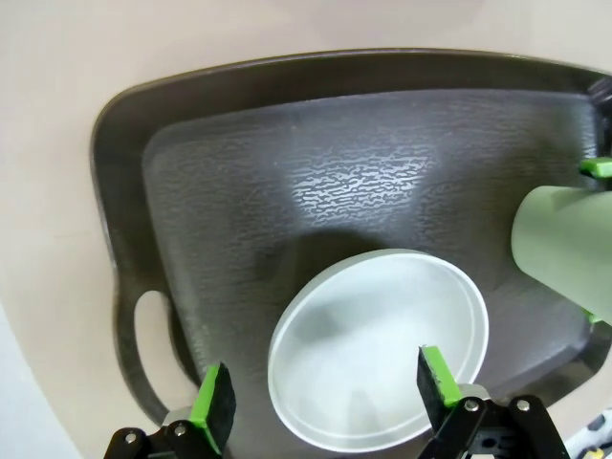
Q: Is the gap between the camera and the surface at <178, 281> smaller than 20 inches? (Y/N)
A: Y
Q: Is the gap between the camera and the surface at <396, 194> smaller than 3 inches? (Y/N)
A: N
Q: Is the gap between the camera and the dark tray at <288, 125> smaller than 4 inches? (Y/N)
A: N
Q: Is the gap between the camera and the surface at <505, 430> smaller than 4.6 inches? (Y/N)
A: Y
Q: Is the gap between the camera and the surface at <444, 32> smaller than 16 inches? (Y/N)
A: Y
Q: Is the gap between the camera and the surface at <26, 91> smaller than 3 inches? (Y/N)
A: N
